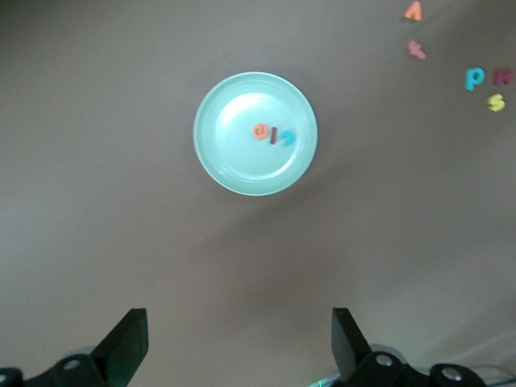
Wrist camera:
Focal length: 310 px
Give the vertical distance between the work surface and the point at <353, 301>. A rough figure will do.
0 cm.

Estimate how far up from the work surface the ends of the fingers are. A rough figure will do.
39 cm.

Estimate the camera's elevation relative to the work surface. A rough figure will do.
53 cm.

